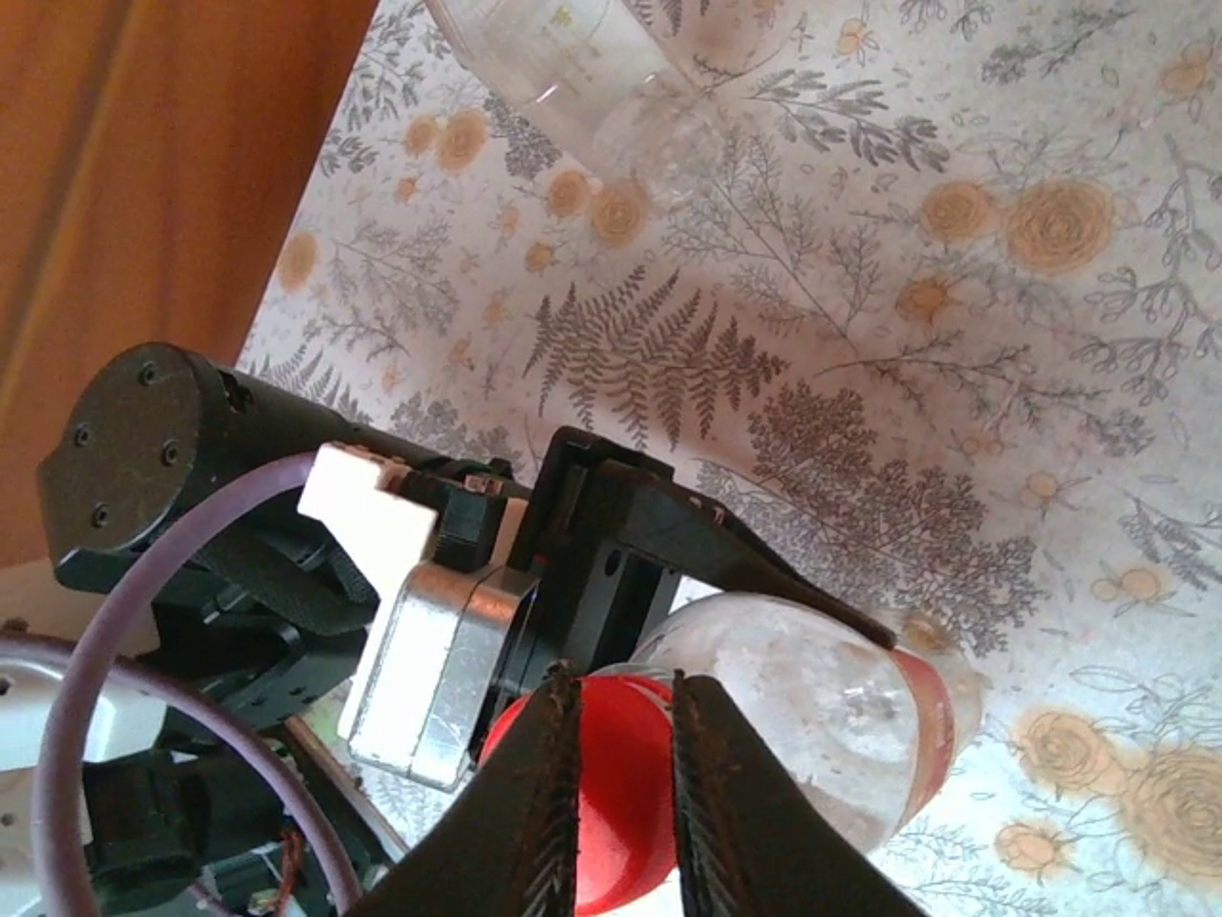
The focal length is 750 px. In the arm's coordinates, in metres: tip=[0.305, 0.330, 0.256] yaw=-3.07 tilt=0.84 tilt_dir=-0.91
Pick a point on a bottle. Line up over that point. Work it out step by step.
Bottle: pixel (583, 71)
Going straight down, the gripper lands at: (657, 708)
Gap right in the picture ≈ -0.098 m
Gap up in the picture ≈ 0.230 m
Picture right, in the arm's axes = (cos(yaw), sin(yaw)) = (cos(-3.07), sin(-3.07)) = (-0.997, -0.072)
Picture up, in the arm's axes = (-sin(yaw), cos(yaw)) = (0.072, -0.997)
Move = gap right × picture right + gap up × picture up = -0.098 × (-0.997, -0.072) + 0.230 × (0.072, -0.997) = (0.114, -0.222) m
Target = tip + move = (0.305, 0.330) + (0.114, -0.222) = (0.419, 0.108) m
Length of the move = √(0.114² + (-0.222)²) = 0.250 m
Lined up before moving (within 0.02 m)? 0.250 ≥ 0.02, so no
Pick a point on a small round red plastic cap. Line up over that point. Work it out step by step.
Small round red plastic cap: pixel (625, 830)
Going straight down, the gripper lands at: (657, 708)
Gap right in the picture ≈ -0.003 m
Gap up in the picture ≈ -0.015 m
Picture right, in the arm's axes = (cos(yaw), sin(yaw)) = (cos(-3.07), sin(-3.07)) = (-0.997, -0.072)
Picture up, in the arm's axes = (-sin(yaw), cos(yaw)) = (0.072, -0.997)
Move = gap right × picture right + gap up × picture up = -0.003 × (-0.997, -0.072) + (-0.015) × (0.072, -0.997) = (0.002, 0.015) m
Target = tip + move = (0.305, 0.330) + (0.002, 0.015) = (0.307, 0.345) m
Length of the move = √(0.002² + 0.015²) = 0.015 m
Lined up before moving (within 0.02 m)? 0.015 < 0.02, so yes
